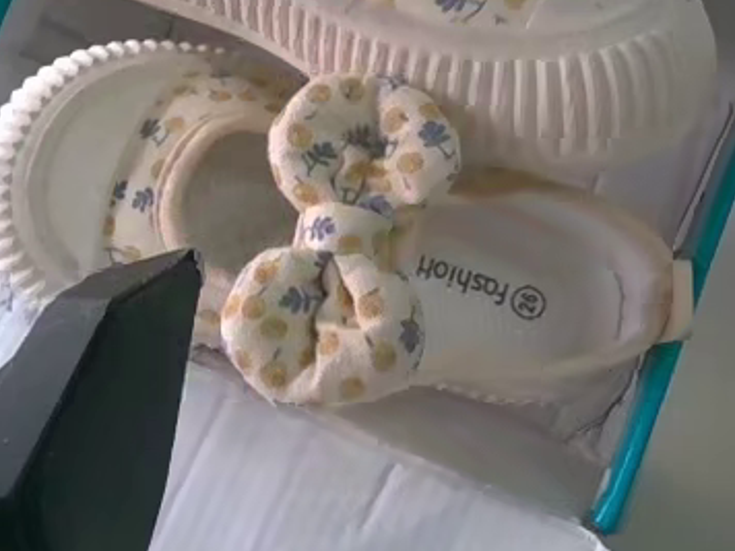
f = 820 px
How far does the surface at (186, 221) lie from the point of view of this shot? Use millimeters. Digits only. Answer: 190
Checking: how far is the surface at (669, 116) from the surface at (577, 21)? Use millimeters. Digits only. Answer: 27
How much farther into the scene does the surface at (318, 393) lie than the surface at (40, 409)? Use millimeters. Digits only. Answer: 83
In this image, is the surface at (544, 98) over 91 millimeters away from the camera? Reply YES or NO. Answer: YES
What's the camera depth reading for the surface at (577, 21)? Use millimeters. Digits only. Answer: 158
Along the viewing direction, how far away is the surface at (669, 116)? Use millimeters. Digits only. Answer: 163
I want to know how far the surface at (401, 98) is from the camera. Use millimeters. Digits only. Answer: 163
How far do you reckon the surface at (186, 221) is from the surface at (40, 409)? Use millimeters. Digits only. Answer: 125
